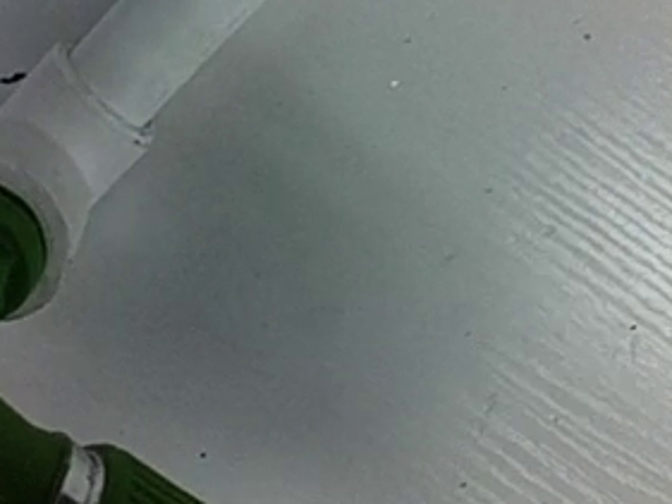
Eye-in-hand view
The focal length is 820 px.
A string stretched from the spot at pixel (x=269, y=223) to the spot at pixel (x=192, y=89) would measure 0.04m.
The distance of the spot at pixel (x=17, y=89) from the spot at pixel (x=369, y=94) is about 0.09m.
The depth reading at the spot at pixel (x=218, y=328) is 0.21m.
